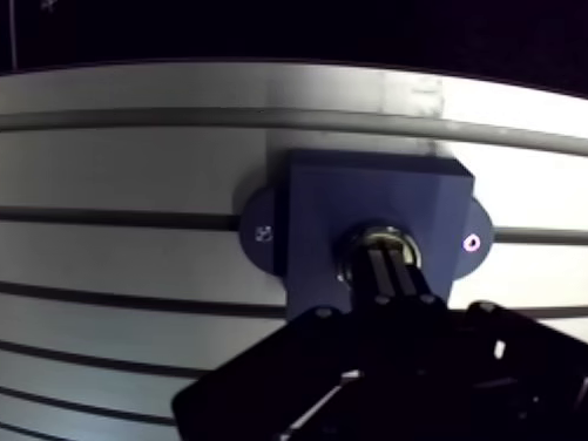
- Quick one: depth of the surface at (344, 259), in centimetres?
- The depth is 18.2 cm.
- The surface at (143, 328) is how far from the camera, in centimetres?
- Maybe 23.8 cm.
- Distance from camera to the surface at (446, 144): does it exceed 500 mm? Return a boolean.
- False
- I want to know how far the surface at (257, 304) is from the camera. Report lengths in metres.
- 0.228 m or so.
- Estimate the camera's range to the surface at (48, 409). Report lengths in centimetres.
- 27.8 cm or so.
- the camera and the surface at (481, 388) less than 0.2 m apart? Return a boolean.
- True
